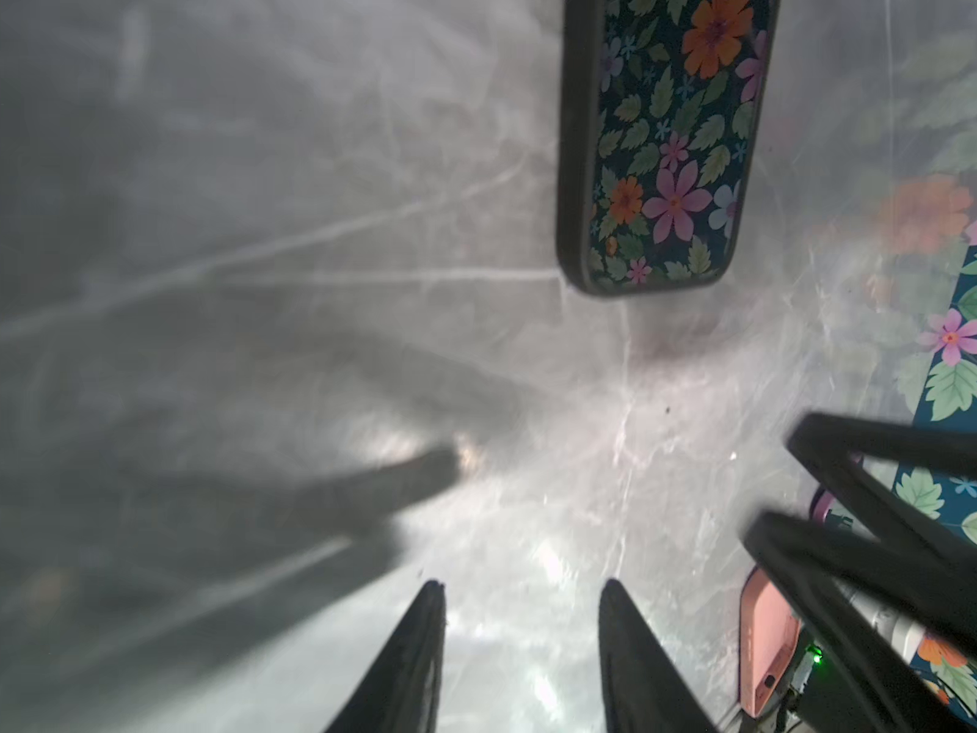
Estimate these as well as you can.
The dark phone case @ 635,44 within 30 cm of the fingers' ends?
Yes.
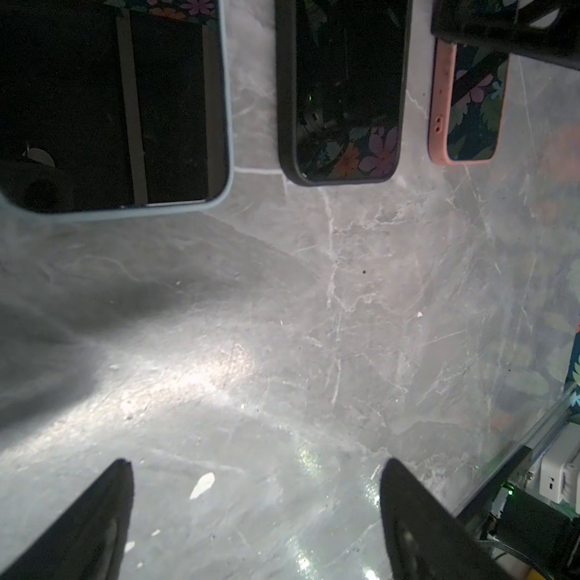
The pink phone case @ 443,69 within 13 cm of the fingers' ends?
No.
